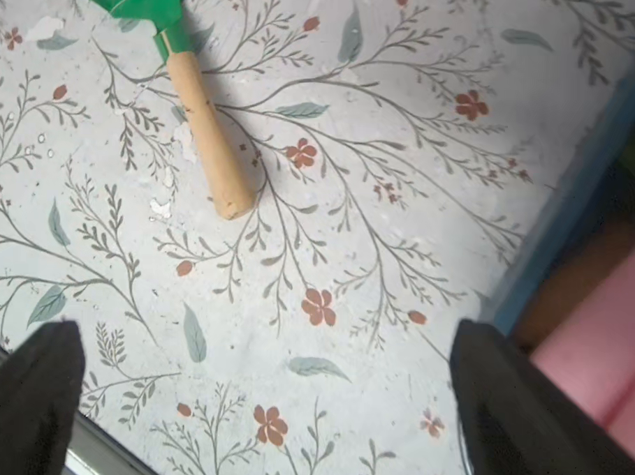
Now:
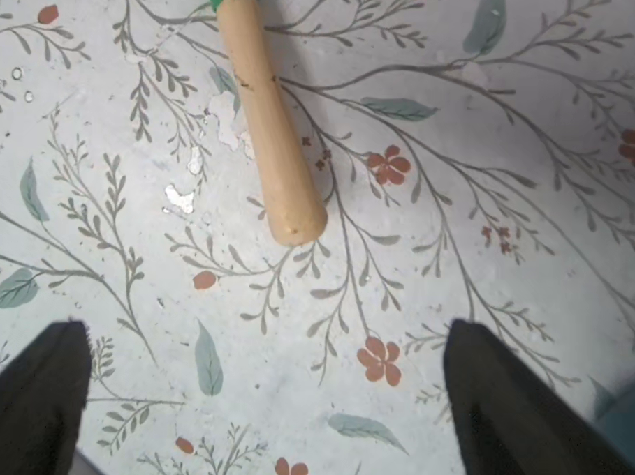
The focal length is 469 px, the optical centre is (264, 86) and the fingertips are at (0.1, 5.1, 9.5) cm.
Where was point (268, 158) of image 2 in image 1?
[208, 159]
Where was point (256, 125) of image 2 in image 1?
[197, 137]
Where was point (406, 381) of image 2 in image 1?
[340, 320]
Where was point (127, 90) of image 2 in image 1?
[117, 135]
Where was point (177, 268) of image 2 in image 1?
[164, 262]
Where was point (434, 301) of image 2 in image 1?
[349, 250]
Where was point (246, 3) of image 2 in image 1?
[184, 55]
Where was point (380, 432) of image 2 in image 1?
[328, 367]
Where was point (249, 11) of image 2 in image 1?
[186, 61]
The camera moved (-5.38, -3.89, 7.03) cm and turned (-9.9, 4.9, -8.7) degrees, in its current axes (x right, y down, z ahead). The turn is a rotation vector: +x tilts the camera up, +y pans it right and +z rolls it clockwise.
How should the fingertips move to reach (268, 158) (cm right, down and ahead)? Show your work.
Same point in image 1: (208, 159)
Lens distortion: small
With the camera's turn undone = (208, 159) rotated by (9.9, -4.9, 8.7) degrees = (163, 66)
Parallax in x = 163 - 268 = -105 px
Pixels from centre = 163 - 264 = -101 px
Depth = (focal length * move right - pixels from centre * move ahead) / parallax = (469 * (-5.38) - (-101) * 7.03) / (-105) = (-2523.22 - (-710.03)) / (-105) = -1813.19 / (-105) = 17.3 cm
Right of the camera ~ 0.2 cm
Down from the camera ~ 2.5 cm
From the fingertips = (right, down, depth) - fingertips = (0.2, 2.5, 17.3) - (0.1, 5.1, 9.5) = (0.1, -2.6, 7.8) cm
Between the fingers? no
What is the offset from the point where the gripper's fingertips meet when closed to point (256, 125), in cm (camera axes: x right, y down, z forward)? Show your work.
Same point in image 1: (197, 137)
Lens distortion: small
With the camera's turn undone = (197, 137) rotated by (9.9, -4.9, 8.7) degrees = (155, 42)
Parallax in x = 155 - 256 = -101 px
Pixels from centre = 155 - 264 = -109 px
Depth = (focal length * move right - pixels from centre * move ahead) / parallax = (469 * (-5.38) - (-109) * 7.03) / (-101) = (-2523.22 - (-766.27)) / (-101) = -1756.95 / (-101) = 17.4 cm
Right of the camera = (x - centre x) * depth / focal length = (256 - 264) * 17.4 / 469 = -0.3 cm
Down from the camera = (y - centre y) * depth / focal length = (125 - 86) * 17.4 / 469 = 1.4 cm
From the fingertips = (right, down, depth) - fingertips = (-0.3, 1.4, 17.4) - (0.1, 5.1, 9.5) = (-0.4, -3.7, 7.9) cm
Between the fingers? no
